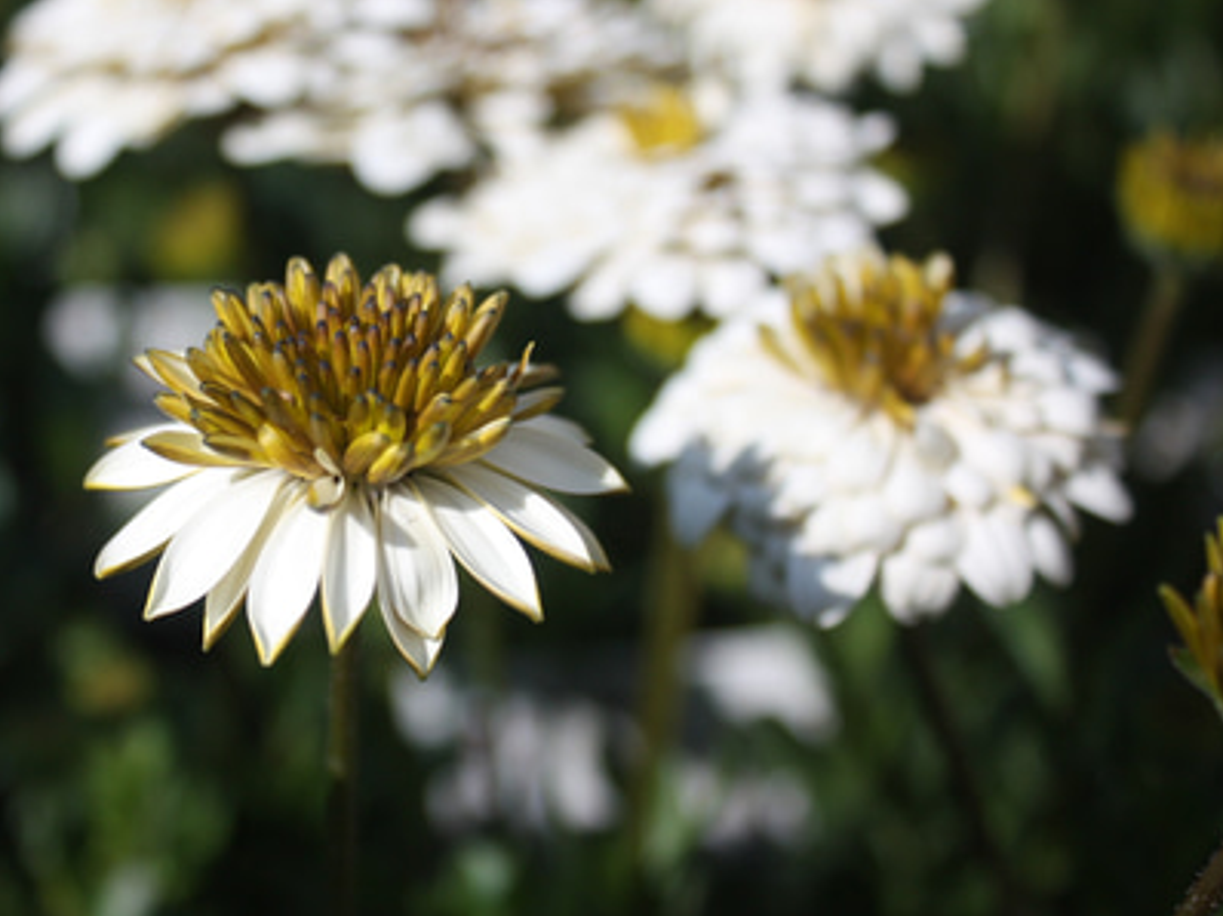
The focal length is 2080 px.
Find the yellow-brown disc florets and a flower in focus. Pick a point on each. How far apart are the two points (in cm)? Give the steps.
Yellow-brown disc florets: at (345, 379), depth: about 15.3 cm
Flower in focus: at (351, 465), depth: about 15.3 cm
Offset across the image: about 0.6 cm
Depth offset = 15.3 - 15.3 = 0.0 cm
Total distance = sqrt(offset across the image^2 + depth offset^2) = sqrt(0.6^2 + 0.0^2) = 0.6 cm
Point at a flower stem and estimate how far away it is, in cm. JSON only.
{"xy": [1150, 342], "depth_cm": 24.2}
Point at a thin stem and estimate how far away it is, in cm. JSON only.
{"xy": [984, 834], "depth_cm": 19.7}
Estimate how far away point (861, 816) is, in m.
0.246
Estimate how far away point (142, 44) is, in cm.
22.3
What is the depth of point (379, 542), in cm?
15.4
